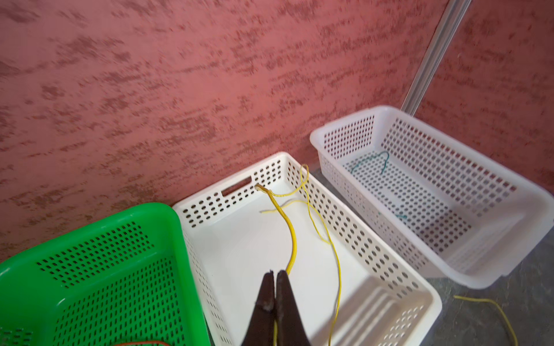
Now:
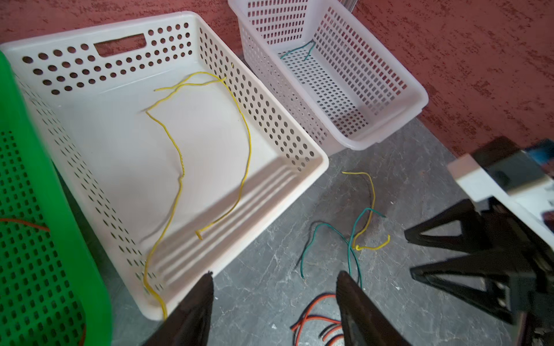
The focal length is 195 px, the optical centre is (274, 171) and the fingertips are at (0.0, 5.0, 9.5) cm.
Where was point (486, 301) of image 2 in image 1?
out of view
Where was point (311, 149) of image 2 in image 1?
[413, 280]
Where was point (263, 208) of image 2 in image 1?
[364, 344]
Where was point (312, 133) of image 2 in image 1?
[405, 256]
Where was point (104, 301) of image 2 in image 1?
out of view
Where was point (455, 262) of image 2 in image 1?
out of view
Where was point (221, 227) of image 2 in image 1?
out of view
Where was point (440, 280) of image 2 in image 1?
out of view
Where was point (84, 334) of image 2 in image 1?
out of view
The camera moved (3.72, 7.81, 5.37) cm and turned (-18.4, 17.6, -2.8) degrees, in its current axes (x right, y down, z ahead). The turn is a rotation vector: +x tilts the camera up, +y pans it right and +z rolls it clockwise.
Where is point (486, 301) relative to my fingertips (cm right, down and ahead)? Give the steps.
In image 1: out of view, so can't triangulate
Depth ≈ 18.3 cm
Right of the camera ≈ 20.0 cm
Down from the camera ≈ 11.4 cm
Offset = (right, down, depth) - fingertips = (20.0, 11.4, 18.3) - (0.0, 5.0, 9.5) = (20.0, 6.4, 8.8) cm
Would closing now pinch that exact spot? no
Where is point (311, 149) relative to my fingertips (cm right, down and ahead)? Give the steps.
In image 1: (413, 280)
Lens distortion: small, but non-square pixels can throw off triangulation
Depth ≈ 28.6 cm
Right of the camera ≈ 5.3 cm
Down from the camera ≈ -3.0 cm
Offset = (right, down, depth) - fingertips = (5.3, -3.0, 28.6) - (0.0, 5.0, 9.5) = (5.3, -8.0, 19.1) cm
Would closing now pinch that exact spot? no
